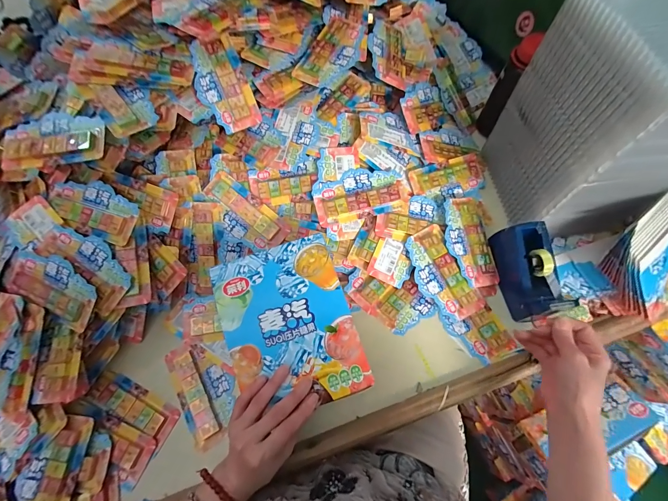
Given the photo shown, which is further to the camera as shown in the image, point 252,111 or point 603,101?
point 252,111

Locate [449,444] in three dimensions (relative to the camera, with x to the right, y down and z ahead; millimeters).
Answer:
(171, 286, 439)

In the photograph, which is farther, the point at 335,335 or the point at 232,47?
the point at 232,47

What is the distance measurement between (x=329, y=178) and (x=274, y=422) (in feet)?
1.110

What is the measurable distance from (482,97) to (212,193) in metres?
0.563

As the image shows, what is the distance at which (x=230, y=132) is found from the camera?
470mm

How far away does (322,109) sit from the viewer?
19.41 inches

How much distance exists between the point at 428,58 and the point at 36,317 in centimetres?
75.2

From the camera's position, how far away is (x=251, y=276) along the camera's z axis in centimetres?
37.4

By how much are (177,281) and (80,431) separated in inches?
8.69

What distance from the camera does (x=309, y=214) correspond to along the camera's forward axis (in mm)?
486

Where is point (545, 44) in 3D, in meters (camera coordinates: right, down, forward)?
(0.272, -0.266, 0.383)

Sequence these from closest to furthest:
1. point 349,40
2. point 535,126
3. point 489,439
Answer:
point 535,126
point 349,40
point 489,439

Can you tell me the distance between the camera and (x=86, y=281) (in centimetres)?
40.0

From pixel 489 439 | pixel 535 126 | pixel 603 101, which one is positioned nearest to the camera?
pixel 603 101

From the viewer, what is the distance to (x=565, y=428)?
327 millimetres

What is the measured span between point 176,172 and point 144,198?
0.060m

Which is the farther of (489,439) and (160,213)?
(489,439)

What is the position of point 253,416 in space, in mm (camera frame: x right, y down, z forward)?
(-88, 182, 326)

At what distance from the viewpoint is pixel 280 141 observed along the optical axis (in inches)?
17.17

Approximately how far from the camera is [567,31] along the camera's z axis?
1.149 ft

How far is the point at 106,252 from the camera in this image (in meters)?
0.421

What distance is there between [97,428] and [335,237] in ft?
1.385
